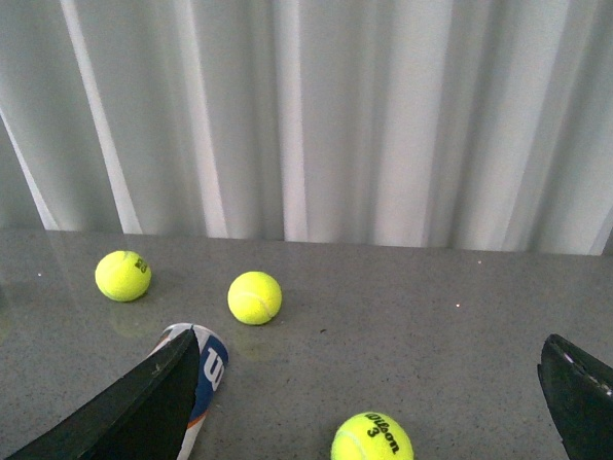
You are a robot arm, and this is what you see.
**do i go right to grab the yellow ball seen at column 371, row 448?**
Yes.

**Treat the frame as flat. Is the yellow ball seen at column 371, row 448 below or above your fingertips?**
In the frame, the yellow ball seen at column 371, row 448 is below the fingertips.

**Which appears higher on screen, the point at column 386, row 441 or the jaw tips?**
The jaw tips are higher in the frame.

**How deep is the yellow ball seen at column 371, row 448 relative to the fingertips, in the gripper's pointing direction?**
0.125 meters along the approach axis.

